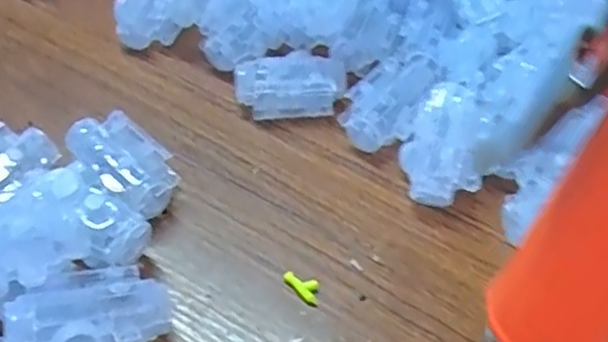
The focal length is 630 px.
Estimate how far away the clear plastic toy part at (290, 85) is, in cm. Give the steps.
Edge pixels: (234, 88), (346, 81)
Actual size ≈ 7.3 cm
Size in the image = √((346 − 234)² + (88 − 81)²) = 112 px
Distance from the camera = focal length × actual size ÷ size in the image = 630 × 7.3 ÷ 112 = 41.1 cm
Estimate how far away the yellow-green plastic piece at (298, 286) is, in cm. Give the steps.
Edge pixels: (282, 277), (318, 289)
Actual size ≈ 2.0 cm
Size in the image = √((318 − 282)² + (289 − 277)²) = 38 px
Distance from the camera = focal length × actual size ÷ size in the image = 630 × 2.0 ÷ 38 = 33.2 cm
